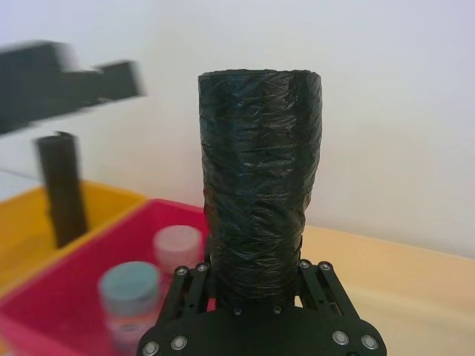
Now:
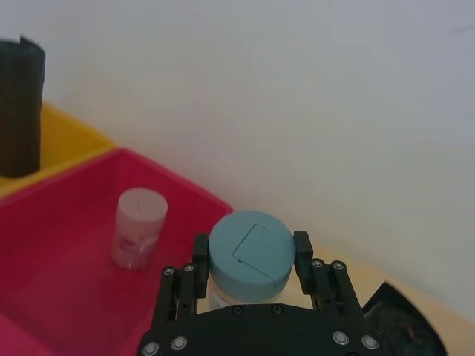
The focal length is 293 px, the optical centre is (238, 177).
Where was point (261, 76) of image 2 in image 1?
hidden
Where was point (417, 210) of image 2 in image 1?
out of view
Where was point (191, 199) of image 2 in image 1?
hidden
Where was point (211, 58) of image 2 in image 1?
hidden
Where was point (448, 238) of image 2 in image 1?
out of view
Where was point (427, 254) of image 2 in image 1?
out of view
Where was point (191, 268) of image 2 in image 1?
on the gripper
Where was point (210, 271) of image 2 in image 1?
on the gripper
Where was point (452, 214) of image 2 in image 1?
out of view
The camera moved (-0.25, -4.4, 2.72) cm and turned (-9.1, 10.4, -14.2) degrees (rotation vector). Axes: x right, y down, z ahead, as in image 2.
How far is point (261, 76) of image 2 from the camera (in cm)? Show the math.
In image 1: hidden, so can't triangulate
Estimated depth ≈ 38.6 cm
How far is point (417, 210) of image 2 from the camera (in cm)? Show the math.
In image 1: out of view, so can't triangulate
Estimated depth ≈ 39.5 cm
